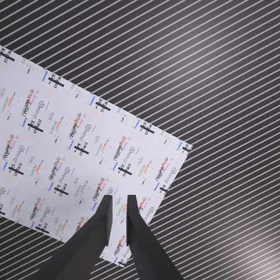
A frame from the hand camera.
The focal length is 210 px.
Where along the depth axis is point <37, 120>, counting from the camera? 27.1 centimeters
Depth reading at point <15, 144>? 27.5 centimeters
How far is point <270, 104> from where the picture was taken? 28.3 centimeters
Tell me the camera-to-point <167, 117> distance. 27.9 centimeters
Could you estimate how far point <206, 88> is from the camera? 27.5 centimeters
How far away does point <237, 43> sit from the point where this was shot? 26.7 centimeters
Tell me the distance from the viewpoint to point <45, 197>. 29.0 centimeters
